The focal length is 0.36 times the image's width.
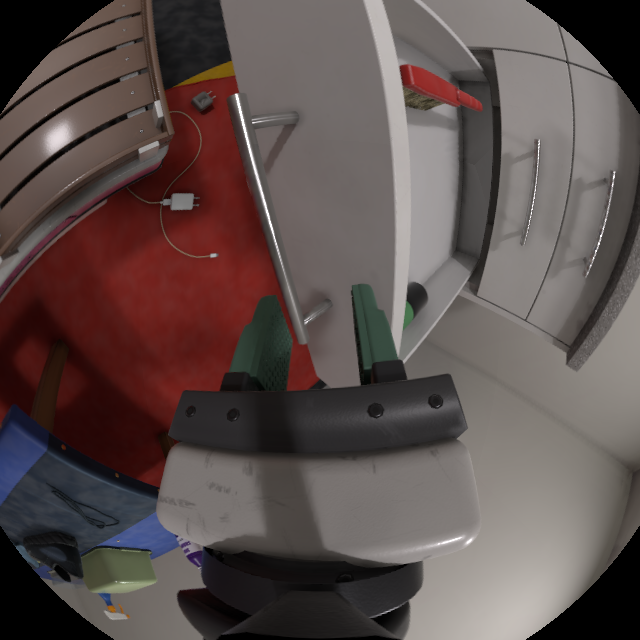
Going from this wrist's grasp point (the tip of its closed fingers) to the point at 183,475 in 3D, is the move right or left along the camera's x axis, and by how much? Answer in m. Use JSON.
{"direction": "left", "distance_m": 0.040}

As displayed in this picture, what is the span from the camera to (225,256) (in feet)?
2.005

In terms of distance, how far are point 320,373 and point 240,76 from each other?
39.6cm

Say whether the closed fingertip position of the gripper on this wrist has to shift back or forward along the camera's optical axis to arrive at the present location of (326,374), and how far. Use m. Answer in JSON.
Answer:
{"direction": "forward", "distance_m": 0.214}

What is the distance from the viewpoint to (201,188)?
0.471m

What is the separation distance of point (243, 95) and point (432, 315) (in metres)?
0.419

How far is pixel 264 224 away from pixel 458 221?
1.879ft

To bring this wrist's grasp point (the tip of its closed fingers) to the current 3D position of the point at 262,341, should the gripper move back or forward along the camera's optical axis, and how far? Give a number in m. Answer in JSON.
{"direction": "back", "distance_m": 0.035}

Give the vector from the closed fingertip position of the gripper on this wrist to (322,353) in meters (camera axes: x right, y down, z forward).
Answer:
(0.004, 0.048, 0.175)

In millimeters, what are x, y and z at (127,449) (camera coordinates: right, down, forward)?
(-758, 510, 571)

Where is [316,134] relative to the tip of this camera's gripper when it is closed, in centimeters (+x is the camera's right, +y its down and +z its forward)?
(-0.2, -11.1, -2.3)

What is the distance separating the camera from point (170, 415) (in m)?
0.680

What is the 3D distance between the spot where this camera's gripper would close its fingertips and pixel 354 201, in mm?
72

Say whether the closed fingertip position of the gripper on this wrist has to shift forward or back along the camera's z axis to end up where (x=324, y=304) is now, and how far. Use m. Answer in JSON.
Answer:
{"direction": "forward", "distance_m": 0.076}

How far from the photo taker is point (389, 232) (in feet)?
0.390

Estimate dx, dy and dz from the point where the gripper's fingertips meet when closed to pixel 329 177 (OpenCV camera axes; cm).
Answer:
(0.7, -8.7, -0.7)

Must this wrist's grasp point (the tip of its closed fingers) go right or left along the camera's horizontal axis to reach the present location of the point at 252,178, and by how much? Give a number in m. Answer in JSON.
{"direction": "left", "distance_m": 0.038}

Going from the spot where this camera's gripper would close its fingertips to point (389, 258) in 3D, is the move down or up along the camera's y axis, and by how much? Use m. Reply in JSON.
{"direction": "up", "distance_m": 0.034}

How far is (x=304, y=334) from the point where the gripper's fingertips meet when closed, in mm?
73

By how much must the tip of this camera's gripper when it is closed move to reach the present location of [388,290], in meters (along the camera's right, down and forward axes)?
(0.046, -0.017, 0.015)
